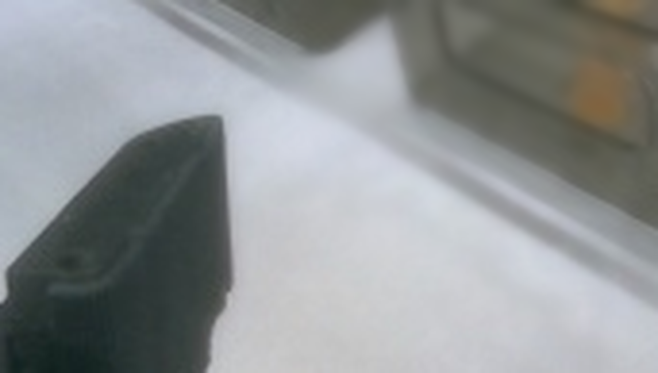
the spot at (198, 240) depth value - 9 centimetres
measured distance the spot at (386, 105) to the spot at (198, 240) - 25 centimetres
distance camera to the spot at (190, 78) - 38 centimetres
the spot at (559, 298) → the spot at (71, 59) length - 27 centimetres
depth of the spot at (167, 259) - 8 centimetres
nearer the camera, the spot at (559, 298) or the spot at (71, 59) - The spot at (559, 298)
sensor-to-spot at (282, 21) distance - 37 centimetres
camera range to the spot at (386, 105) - 33 centimetres
